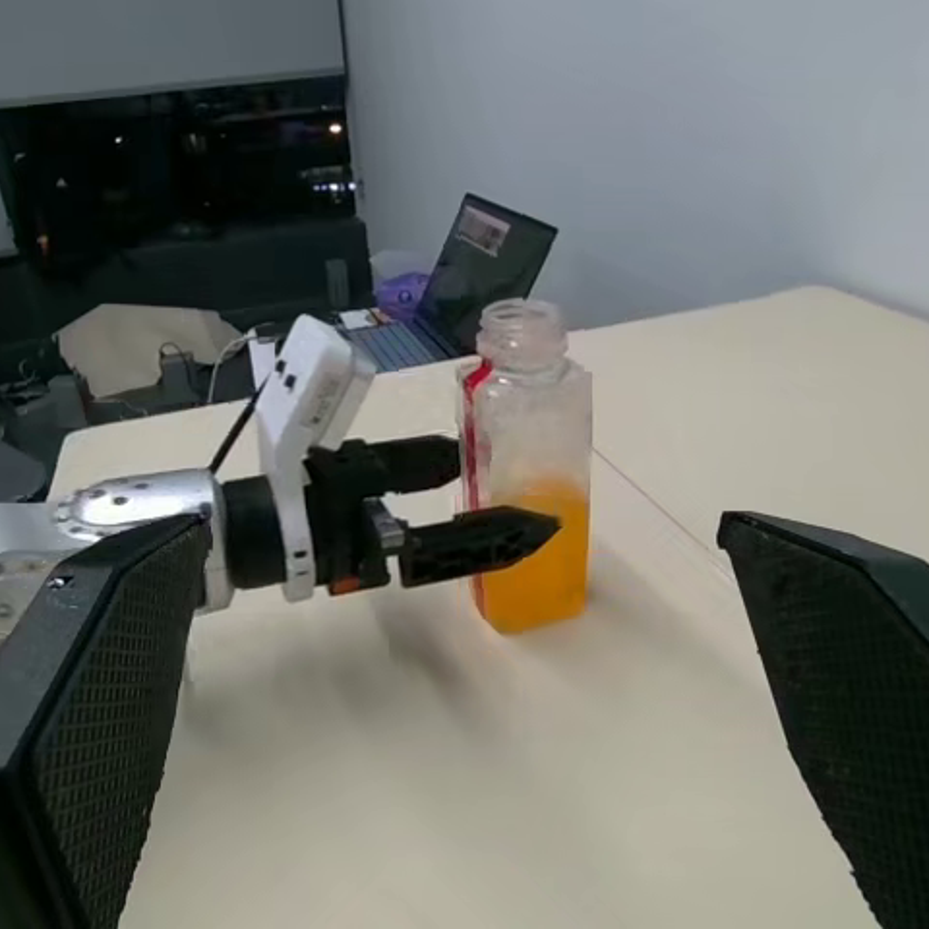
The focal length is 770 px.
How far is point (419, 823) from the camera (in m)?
0.29
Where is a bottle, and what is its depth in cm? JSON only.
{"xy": [525, 397], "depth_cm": 33.7}
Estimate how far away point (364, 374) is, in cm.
29.2
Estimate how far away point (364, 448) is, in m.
0.34
